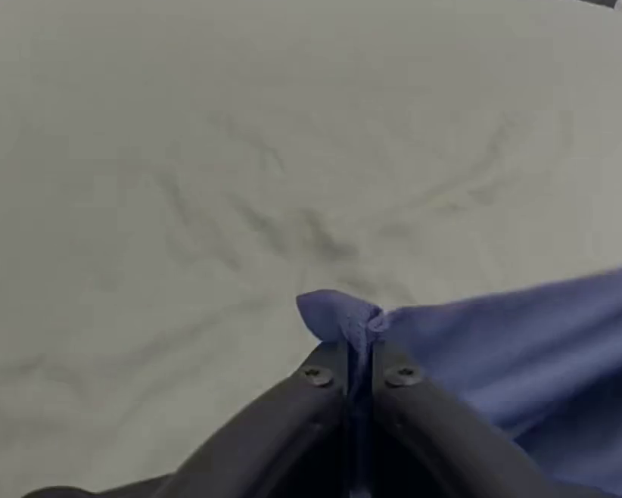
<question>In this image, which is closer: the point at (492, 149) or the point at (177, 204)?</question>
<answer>The point at (177, 204).</answer>
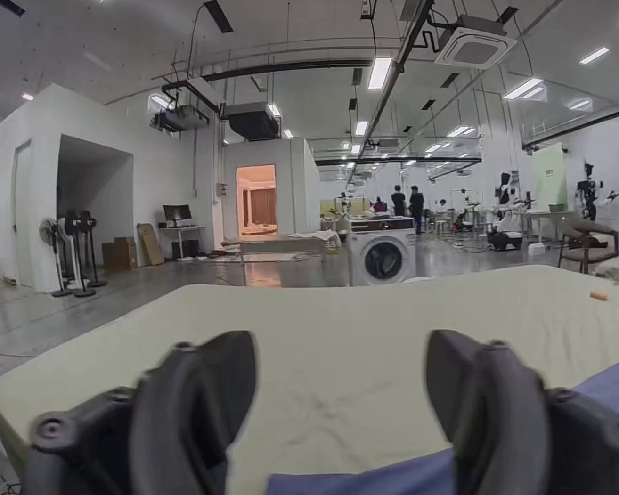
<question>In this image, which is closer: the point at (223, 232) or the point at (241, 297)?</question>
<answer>The point at (241, 297).</answer>
